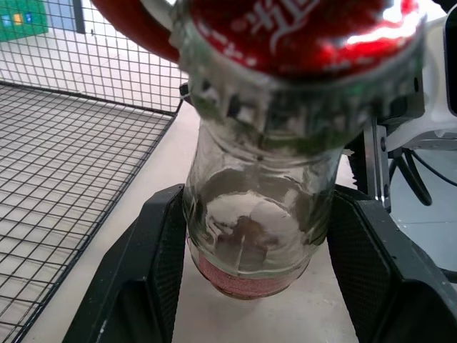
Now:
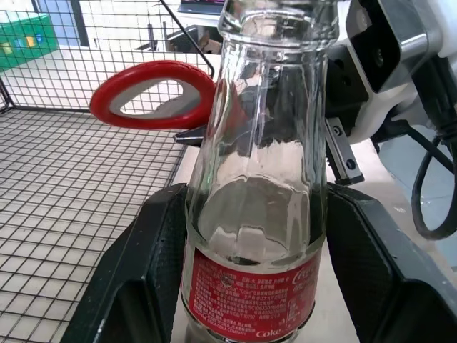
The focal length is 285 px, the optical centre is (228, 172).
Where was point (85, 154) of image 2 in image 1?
[63, 130]
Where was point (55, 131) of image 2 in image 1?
[35, 105]
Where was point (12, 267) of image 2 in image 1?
out of view
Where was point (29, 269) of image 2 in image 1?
out of view
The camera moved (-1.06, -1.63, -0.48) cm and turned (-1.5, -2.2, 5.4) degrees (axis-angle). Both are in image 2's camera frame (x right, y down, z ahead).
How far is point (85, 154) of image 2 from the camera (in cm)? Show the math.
Same point in image 1: (63, 130)
Lens distortion: small
Without the rotation = (63, 130) rotated by (1.5, 2.2, -5.4) degrees = (73, 138)
Shift in y = 138 - 154 = -16 px
Pixels from centre = 138 - 172 = -34 px
Depth = (focal length * move down - pixels from centre * move ahead) / shift = (285 * (-1.63) - (-34) * (-0.48)) / (-16) = (-464.55 - 16.32) / (-16) = -480.87 / (-16) = 30.1 cm
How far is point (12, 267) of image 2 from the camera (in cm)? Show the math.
Same point in image 1: out of view, so can't triangulate
Depth: about 18.9 cm
